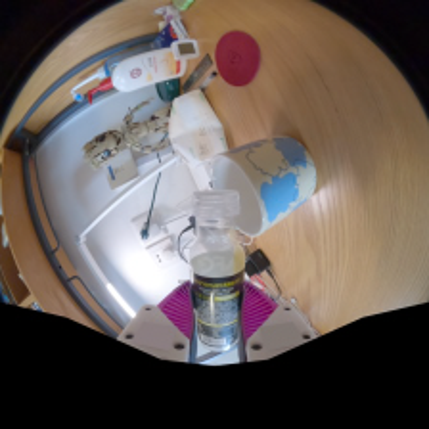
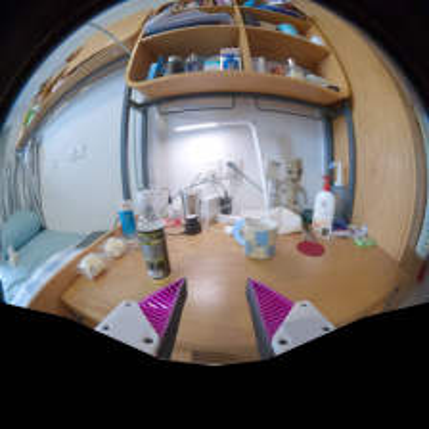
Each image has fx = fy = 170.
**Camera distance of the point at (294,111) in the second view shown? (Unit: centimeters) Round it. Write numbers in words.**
Sixty centimetres.

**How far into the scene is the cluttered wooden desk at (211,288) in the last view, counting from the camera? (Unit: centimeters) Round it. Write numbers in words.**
Thirty centimetres.

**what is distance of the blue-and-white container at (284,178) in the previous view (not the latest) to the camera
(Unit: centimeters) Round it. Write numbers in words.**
Twelve centimetres.

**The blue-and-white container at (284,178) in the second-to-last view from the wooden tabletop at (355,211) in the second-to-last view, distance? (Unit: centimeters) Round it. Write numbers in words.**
Eight centimetres.

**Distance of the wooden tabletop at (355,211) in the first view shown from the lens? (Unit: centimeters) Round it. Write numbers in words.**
Twelve centimetres.

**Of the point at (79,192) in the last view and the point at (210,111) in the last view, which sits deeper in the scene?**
The point at (79,192) in the last view.

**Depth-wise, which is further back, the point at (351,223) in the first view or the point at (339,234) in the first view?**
The point at (339,234) in the first view.

